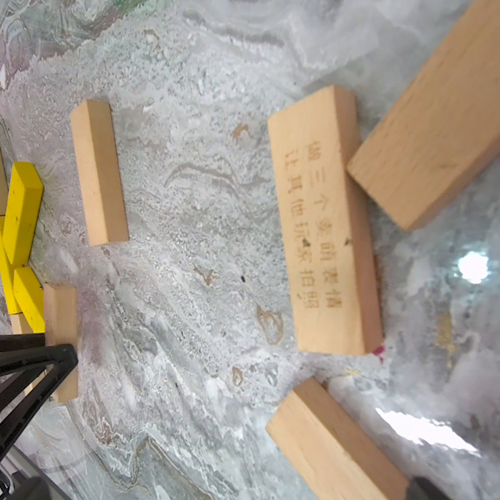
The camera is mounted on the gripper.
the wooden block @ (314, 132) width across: 1.1 in
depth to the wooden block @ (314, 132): 4.3 in
